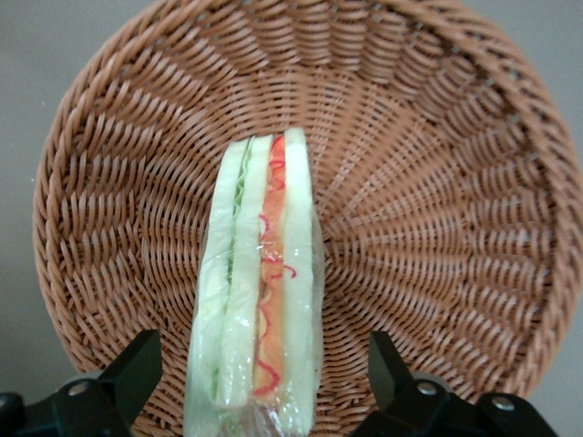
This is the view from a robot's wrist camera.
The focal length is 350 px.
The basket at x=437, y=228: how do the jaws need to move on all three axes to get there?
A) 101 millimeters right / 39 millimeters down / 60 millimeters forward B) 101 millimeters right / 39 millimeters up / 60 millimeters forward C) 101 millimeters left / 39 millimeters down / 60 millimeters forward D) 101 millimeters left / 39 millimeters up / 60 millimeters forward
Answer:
B
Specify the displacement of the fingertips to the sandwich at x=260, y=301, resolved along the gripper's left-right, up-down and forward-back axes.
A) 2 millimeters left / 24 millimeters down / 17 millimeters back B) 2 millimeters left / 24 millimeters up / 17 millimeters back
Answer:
B
